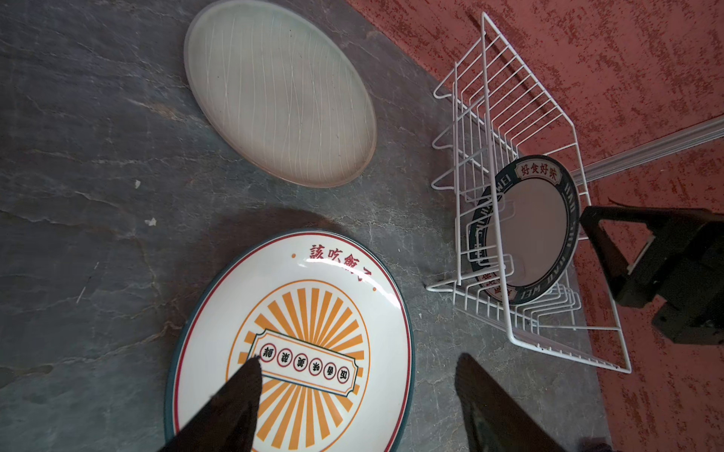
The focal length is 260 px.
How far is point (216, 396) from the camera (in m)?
0.07
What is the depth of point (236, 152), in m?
0.24
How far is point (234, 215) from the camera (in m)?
0.22
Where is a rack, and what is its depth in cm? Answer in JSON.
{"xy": [509, 118], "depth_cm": 59.2}
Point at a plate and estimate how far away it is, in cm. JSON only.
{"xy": [302, 305], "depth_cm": 22.4}
